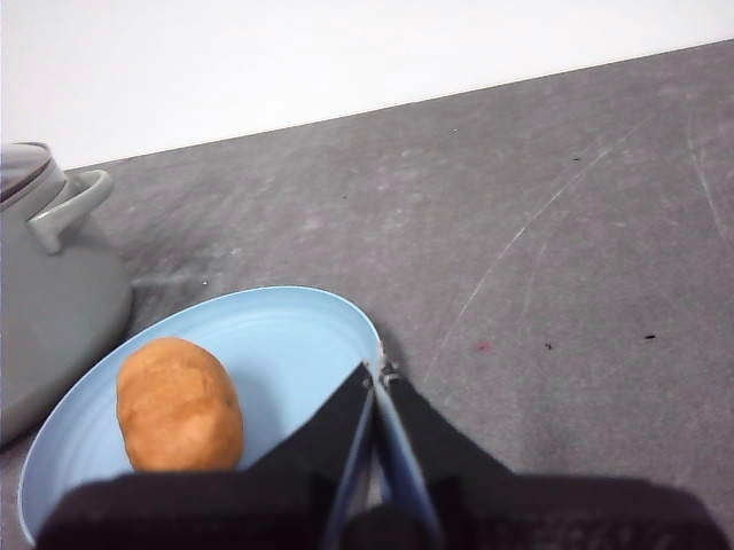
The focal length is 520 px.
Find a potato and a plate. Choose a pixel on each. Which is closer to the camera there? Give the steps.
Potato: pixel (179, 417), depth: about 23.8 cm
Plate: pixel (289, 343), depth: about 34.0 cm
Compare the depths: 23.8 < 34.0
Answer: potato
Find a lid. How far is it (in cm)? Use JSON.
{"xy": [34, 154], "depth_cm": 37.9}
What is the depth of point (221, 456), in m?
0.240
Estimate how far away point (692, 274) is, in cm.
31.5
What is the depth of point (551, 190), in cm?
43.9
